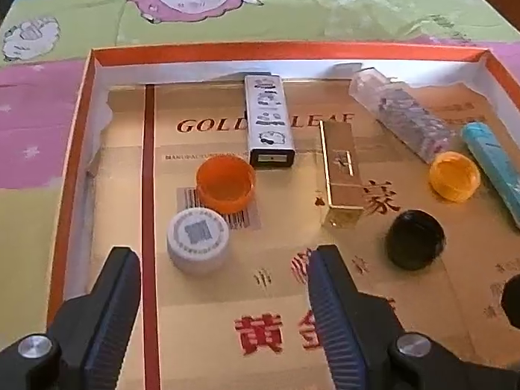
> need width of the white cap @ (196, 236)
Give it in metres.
The white cap @ (196, 236): about 0.03 metres.
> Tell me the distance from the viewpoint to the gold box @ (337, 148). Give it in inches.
I'd estimate 9 inches.
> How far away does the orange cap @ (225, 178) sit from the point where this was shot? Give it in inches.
Around 9 inches.
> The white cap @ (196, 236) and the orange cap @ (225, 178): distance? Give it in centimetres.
My estimate is 4 centimetres.
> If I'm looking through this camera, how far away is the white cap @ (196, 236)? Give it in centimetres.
21 centimetres.
